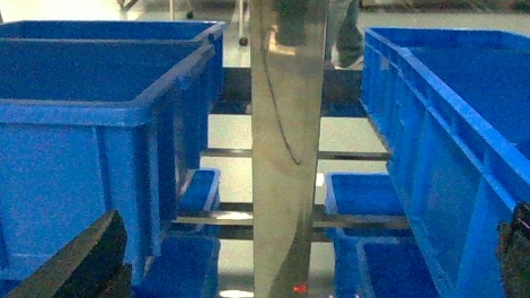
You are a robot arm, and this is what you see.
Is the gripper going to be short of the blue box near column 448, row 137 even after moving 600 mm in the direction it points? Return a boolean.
false
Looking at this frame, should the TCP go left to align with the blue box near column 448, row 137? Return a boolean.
false
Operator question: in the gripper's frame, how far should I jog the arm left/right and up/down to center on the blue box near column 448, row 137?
143 mm right / 145 mm down
